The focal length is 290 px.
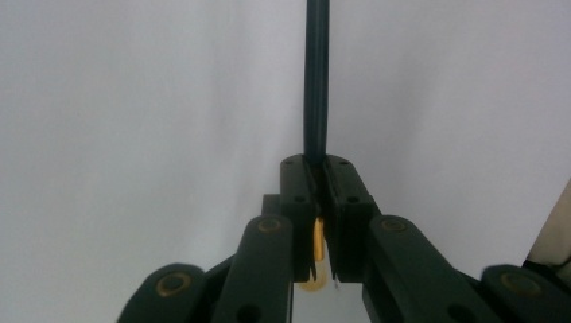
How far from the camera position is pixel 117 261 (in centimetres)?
15.2

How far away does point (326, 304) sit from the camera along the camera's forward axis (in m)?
0.165

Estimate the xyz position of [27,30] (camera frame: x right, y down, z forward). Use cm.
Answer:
(-11.8, -6.0, 13.3)

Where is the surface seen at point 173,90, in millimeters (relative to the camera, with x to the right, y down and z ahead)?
(-55, -35, 142)

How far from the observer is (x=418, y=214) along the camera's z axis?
16.2cm

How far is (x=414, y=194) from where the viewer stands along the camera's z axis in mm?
160

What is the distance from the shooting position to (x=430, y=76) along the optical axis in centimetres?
15.1

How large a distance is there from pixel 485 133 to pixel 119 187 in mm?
196

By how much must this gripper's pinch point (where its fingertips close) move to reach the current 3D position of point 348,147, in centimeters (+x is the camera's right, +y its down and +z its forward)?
(2.3, -1.5, 4.0)

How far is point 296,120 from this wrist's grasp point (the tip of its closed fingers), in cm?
4.6

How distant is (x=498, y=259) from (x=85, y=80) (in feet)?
0.798

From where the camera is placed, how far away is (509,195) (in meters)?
0.165

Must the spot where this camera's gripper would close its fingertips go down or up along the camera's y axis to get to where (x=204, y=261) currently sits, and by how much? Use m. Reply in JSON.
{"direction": "down", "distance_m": 0.046}

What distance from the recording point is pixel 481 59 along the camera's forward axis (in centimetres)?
15.2

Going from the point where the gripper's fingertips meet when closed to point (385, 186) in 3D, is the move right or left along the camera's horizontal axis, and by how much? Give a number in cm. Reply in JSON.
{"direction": "right", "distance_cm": 4.4}

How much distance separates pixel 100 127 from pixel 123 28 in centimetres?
4.8

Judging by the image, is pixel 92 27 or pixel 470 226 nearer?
pixel 92 27

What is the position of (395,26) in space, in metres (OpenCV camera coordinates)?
(0.055, -0.068, 0.146)

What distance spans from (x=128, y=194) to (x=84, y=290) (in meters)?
0.058

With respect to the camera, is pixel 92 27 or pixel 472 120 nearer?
pixel 92 27

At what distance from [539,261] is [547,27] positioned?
13.4cm

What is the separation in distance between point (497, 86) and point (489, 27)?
31 mm

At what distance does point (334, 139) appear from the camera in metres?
0.152

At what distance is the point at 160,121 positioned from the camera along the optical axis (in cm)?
14.4
